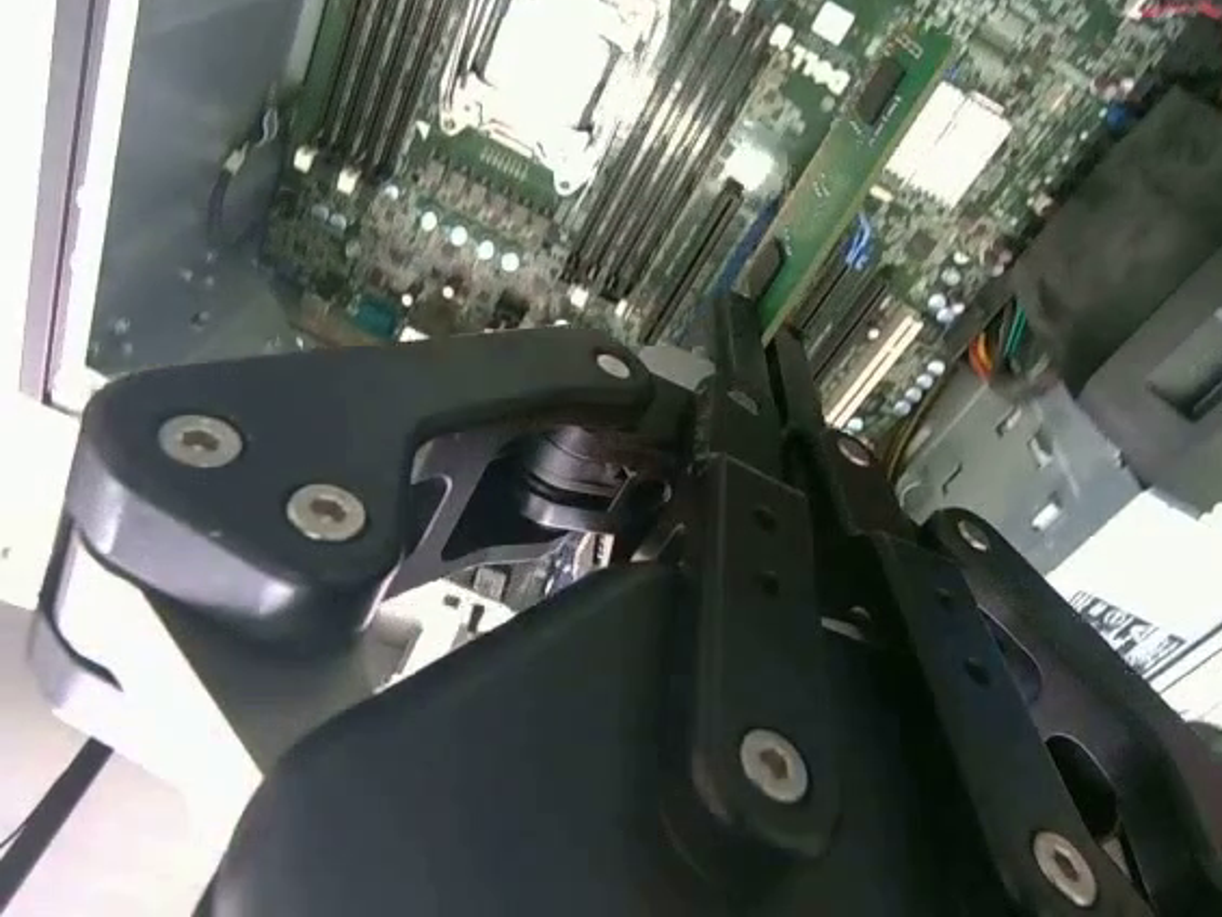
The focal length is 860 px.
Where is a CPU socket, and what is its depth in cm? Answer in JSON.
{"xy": [559, 40], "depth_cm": 34.8}
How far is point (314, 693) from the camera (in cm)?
7.0
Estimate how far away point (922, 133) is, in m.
0.356
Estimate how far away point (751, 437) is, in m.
0.117
